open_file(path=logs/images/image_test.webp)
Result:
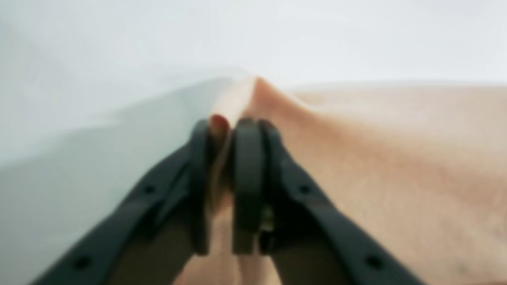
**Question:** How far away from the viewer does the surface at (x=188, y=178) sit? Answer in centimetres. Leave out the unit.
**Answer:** 9.0

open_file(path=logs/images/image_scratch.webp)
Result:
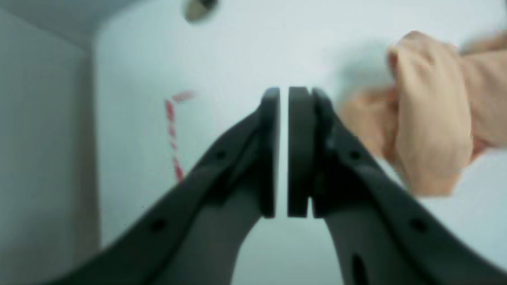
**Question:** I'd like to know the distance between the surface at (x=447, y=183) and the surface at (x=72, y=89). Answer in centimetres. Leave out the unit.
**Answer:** 74.7

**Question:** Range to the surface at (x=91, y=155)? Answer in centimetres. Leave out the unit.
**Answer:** 71.2

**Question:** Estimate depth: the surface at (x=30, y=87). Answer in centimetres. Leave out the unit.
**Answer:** 64.3

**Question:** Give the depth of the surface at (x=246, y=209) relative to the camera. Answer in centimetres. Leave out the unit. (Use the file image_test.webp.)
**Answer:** 8.9

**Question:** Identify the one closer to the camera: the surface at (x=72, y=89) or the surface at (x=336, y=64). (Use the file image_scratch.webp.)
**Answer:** surface at (x=336, y=64)

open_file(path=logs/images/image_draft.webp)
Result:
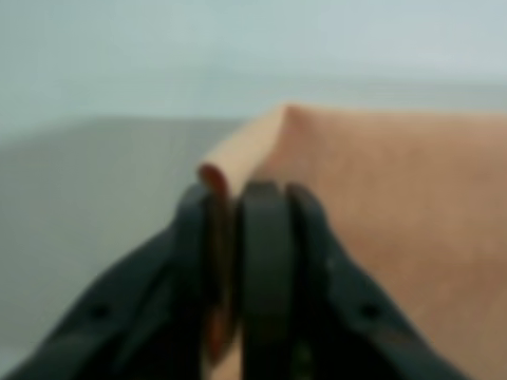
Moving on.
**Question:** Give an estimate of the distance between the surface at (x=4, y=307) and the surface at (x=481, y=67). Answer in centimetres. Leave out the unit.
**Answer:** 13.7

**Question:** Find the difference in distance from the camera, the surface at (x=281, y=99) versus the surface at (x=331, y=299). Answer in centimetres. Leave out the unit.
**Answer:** 6.2

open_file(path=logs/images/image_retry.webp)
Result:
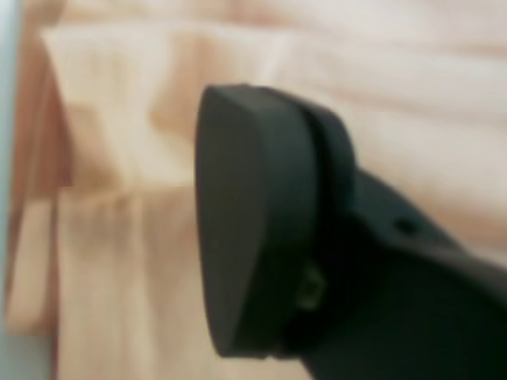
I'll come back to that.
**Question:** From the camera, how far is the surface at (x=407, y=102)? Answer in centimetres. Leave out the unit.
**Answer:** 17.4

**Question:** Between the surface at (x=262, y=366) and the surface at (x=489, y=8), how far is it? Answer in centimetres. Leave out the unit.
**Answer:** 10.7

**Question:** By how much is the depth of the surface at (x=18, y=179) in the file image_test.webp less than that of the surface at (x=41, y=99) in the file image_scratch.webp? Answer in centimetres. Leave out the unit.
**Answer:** 54.1

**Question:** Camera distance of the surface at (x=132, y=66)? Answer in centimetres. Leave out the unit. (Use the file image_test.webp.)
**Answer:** 11.0

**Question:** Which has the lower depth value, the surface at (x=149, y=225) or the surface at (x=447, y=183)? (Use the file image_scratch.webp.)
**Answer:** surface at (x=149, y=225)

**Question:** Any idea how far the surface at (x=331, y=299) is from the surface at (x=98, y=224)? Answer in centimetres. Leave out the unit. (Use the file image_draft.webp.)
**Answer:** 8.4

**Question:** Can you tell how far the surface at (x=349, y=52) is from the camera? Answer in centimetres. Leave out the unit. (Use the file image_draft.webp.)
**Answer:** 14.6

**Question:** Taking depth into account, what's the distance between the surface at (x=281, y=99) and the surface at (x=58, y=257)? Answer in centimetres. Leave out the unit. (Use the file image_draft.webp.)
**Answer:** 7.1

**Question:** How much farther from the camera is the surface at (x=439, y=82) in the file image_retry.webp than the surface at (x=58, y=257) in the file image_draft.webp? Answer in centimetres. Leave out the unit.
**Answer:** 2.5

